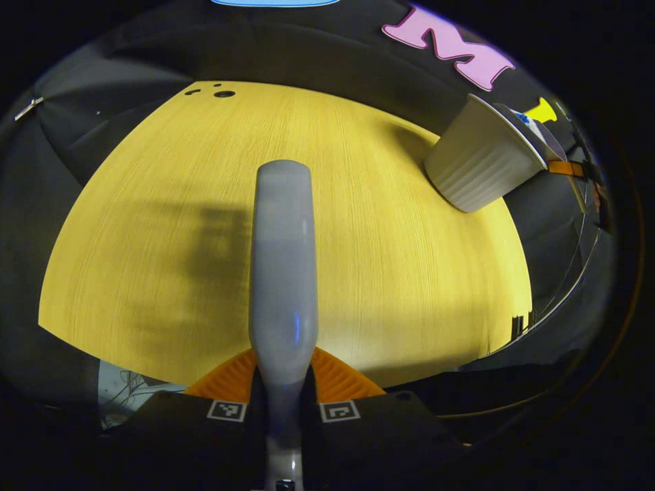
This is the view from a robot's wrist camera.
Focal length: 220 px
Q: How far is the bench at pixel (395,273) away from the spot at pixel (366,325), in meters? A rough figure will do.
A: 0.07 meters
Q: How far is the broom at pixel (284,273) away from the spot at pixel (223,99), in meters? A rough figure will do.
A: 0.44 meters
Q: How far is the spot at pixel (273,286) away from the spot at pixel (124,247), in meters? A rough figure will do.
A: 0.19 meters
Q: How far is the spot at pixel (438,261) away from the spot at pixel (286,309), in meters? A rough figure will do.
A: 0.25 meters
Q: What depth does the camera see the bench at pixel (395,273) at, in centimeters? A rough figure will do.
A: 24 centimeters
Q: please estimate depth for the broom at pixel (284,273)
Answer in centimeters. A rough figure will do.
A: 10 centimeters
